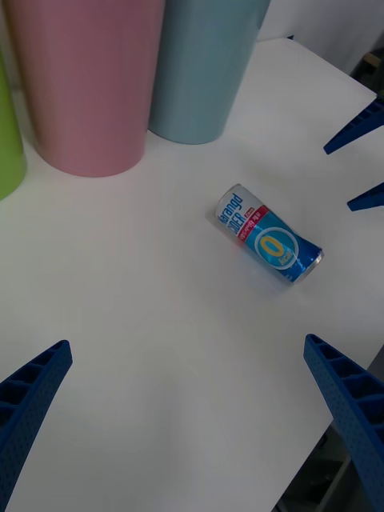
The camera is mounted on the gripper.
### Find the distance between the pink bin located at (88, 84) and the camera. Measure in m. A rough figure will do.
~0.29 m.

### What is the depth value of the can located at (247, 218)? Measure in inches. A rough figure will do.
~14 in.

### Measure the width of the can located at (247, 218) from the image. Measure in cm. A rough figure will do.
~5 cm.

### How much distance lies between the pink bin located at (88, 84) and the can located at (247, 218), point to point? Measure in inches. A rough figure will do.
~8 in.

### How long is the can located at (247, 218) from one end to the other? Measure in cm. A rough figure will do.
~13 cm.

